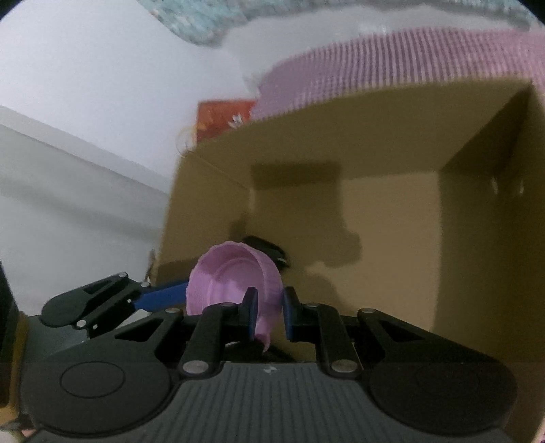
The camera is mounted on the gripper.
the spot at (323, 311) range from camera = 4 inches
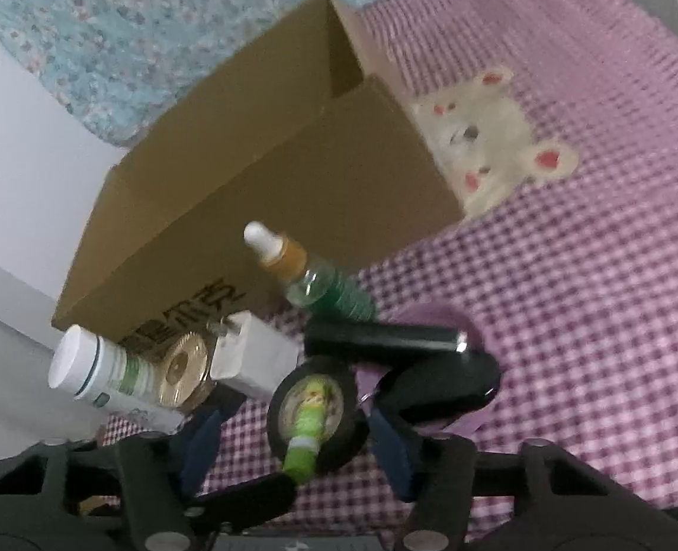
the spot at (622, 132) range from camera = 9 inches
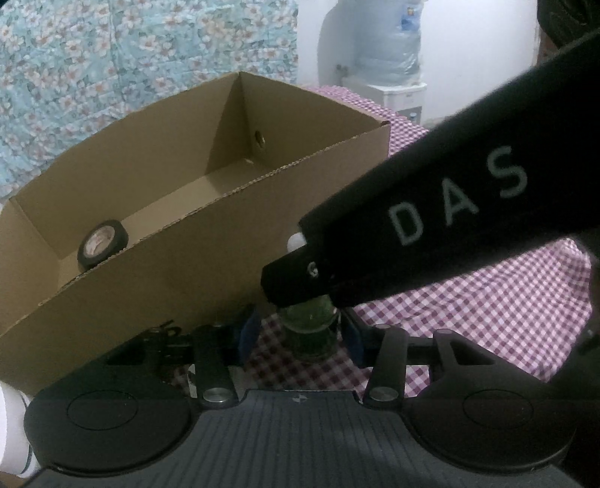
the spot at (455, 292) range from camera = 8 inches
